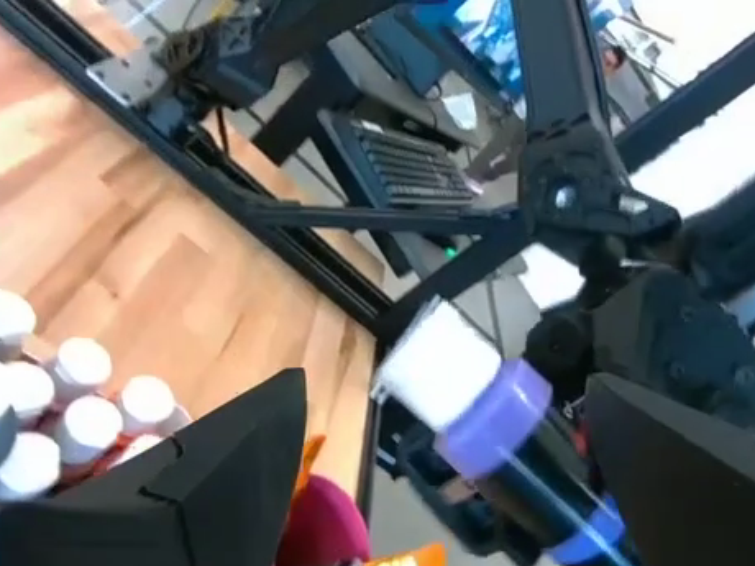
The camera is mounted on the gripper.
Where along the depth axis is the white cap at (437,371), counting from the camera in centimetres? Roughly is fine. Digits only.
Answer: 14
Gripper aimed at the white cap at (437,371), within 2 cm?
Answer: Yep
